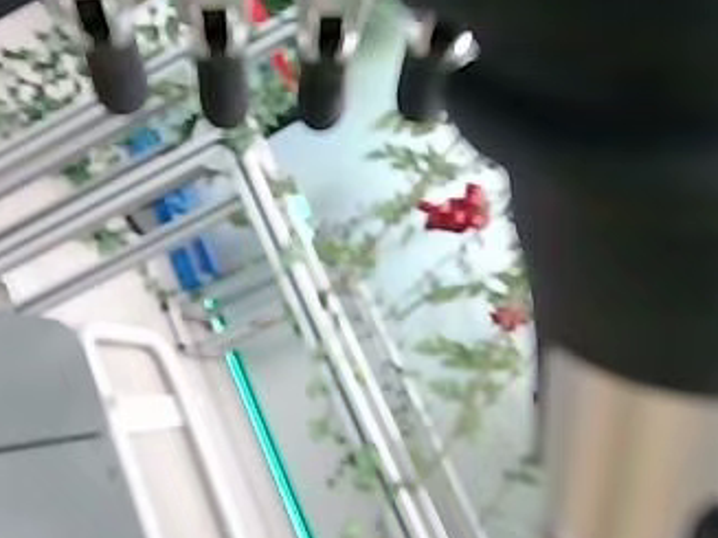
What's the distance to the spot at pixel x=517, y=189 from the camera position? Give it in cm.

7.5 centimeters

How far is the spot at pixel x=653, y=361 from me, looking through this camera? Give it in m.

0.076 meters

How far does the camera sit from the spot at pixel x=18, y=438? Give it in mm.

513 millimeters

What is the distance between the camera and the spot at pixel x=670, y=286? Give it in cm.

7.0 centimeters

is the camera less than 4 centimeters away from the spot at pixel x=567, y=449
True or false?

False

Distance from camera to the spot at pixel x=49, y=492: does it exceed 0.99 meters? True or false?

False

